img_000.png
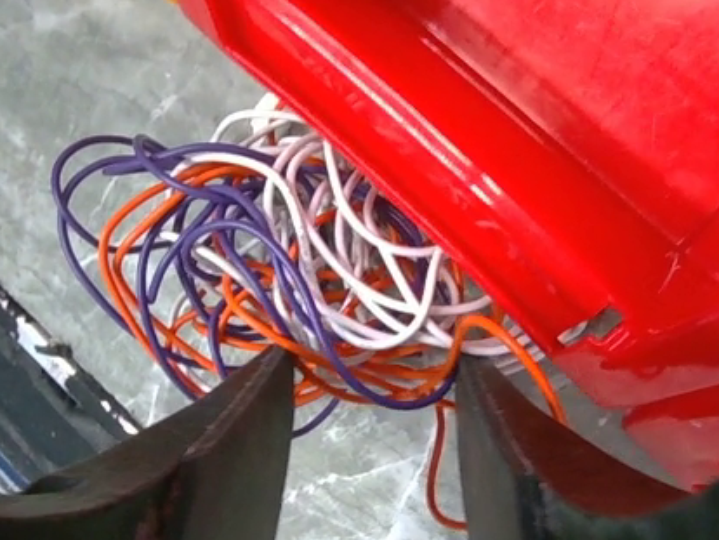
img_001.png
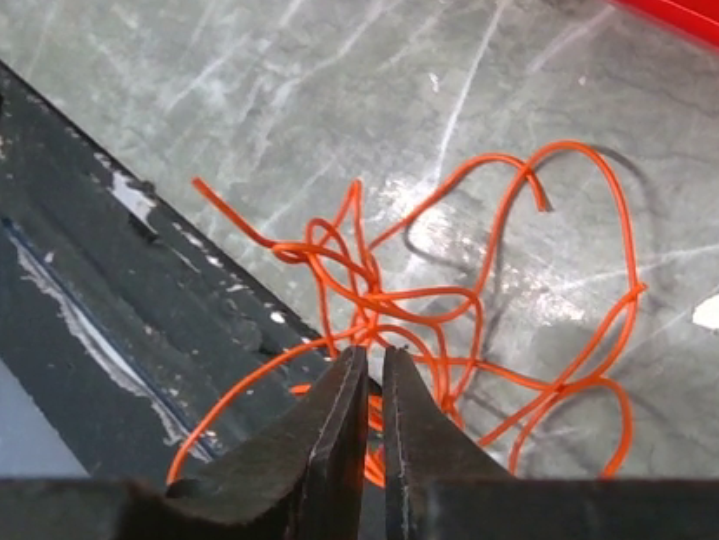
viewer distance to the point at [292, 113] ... 9.4 inches
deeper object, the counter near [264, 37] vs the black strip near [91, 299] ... the black strip
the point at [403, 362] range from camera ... 5.5 inches
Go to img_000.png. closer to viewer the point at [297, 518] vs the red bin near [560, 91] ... the red bin near [560, 91]
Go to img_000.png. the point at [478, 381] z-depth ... 4.6 inches
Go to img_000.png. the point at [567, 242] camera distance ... 4.3 inches
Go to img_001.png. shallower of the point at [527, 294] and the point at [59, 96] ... the point at [527, 294]
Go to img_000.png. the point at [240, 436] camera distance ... 3.9 inches
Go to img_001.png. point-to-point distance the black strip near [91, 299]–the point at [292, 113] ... 5.1 inches
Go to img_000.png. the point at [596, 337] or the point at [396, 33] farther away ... the point at [396, 33]
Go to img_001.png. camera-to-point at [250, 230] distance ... 9.7 inches
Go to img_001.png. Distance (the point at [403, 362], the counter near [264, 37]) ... 6.1 inches
